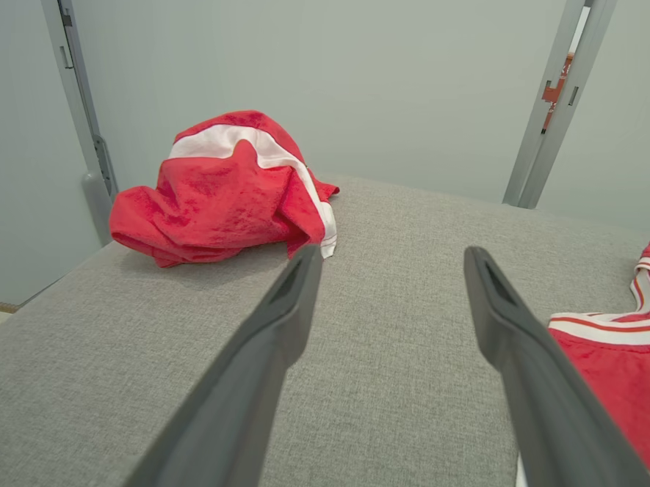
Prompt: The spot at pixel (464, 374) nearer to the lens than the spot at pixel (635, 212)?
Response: Yes.

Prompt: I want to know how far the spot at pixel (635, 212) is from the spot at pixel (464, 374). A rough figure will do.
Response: Somewhere around 73 cm.

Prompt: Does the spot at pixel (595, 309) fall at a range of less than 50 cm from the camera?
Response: Yes.

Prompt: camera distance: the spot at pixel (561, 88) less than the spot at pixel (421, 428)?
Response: No.

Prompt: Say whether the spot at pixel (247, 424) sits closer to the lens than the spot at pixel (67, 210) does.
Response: Yes.

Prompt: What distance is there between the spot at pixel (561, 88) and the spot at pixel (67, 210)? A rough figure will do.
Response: 92 cm or so.

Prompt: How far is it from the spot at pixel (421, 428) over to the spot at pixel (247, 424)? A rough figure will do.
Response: Somewhere around 16 cm.

